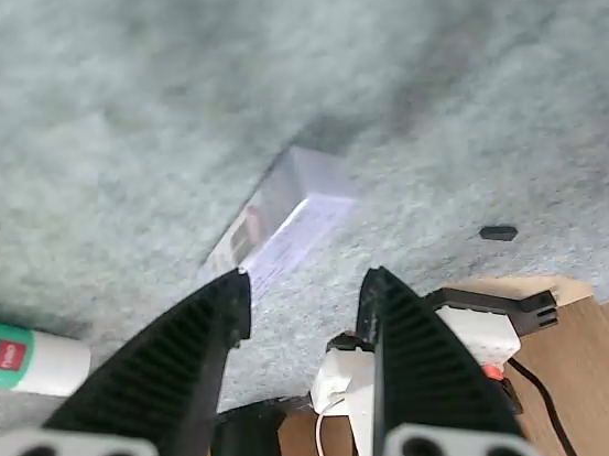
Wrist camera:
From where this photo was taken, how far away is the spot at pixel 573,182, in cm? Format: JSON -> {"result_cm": 17.2}
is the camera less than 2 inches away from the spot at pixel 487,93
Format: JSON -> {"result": false}
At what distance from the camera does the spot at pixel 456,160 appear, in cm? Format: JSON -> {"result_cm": 14.6}
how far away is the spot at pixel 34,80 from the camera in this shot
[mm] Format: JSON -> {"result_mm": 95}
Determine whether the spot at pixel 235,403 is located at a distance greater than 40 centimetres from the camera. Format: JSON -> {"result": false}
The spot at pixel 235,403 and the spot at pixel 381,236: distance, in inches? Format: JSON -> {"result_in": 6.7}
